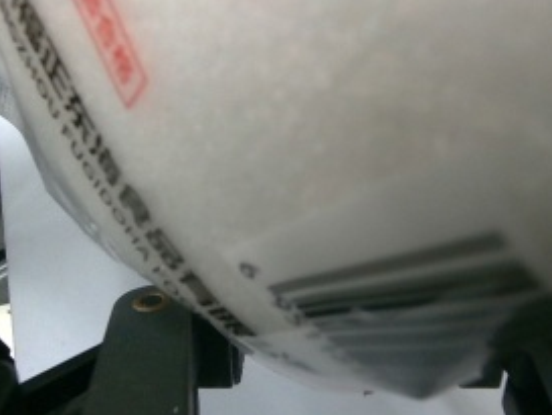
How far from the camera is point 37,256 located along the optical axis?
0.24m

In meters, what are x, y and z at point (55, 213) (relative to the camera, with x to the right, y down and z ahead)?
(-0.124, 0.003, 0.253)

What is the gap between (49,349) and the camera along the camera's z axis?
0.20 meters

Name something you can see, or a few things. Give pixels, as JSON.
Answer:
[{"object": "barcode", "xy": [405, 288]}, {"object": "red boxed stamp", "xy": [104, 29]}]

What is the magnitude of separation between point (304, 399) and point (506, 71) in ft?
0.46

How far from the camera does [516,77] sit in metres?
0.04

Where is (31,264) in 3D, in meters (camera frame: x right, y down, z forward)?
(-0.127, 0.029, 0.233)

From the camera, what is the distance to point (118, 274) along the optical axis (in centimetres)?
21.2

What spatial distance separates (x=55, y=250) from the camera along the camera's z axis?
0.23 metres

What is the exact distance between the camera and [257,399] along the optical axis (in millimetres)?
156

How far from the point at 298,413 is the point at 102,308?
10.3 centimetres

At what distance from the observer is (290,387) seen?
0.16 metres

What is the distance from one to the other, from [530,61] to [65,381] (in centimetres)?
7.3

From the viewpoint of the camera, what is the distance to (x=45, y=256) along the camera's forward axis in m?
0.23
